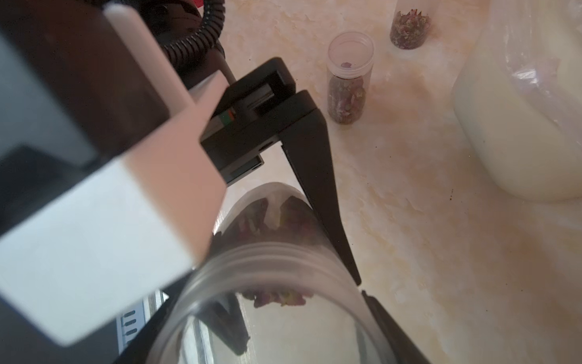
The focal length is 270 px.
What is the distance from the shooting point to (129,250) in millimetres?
43

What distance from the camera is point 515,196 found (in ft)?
1.135

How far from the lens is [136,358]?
0.215ft

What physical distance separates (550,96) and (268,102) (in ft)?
0.704

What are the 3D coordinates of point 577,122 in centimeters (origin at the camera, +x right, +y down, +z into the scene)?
(19.7, -3.9, 20.1)

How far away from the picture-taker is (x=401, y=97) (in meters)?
0.408

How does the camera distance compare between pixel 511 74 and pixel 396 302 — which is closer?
pixel 511 74

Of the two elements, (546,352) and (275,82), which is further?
(546,352)

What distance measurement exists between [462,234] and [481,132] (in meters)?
0.115

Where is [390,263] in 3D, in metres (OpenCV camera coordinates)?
(0.120, 0.092, 0.348)

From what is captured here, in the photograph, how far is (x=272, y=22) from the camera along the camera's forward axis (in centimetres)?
48.6

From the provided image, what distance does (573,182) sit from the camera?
270 mm

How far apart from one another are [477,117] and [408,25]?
0.537 ft

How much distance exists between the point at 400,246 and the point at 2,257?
36.6 centimetres

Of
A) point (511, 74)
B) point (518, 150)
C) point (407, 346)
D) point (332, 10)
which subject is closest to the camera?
point (407, 346)

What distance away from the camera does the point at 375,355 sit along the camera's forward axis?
7.5cm

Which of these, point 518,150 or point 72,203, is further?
point 518,150

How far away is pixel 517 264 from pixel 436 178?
11.8cm

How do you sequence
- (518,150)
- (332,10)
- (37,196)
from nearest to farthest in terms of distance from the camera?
(37,196), (518,150), (332,10)

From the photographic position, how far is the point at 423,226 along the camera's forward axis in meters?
0.355

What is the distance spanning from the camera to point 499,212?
348mm

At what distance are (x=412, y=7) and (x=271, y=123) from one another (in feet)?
1.238

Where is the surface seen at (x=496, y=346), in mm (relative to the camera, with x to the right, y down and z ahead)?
(213, 159, 314)
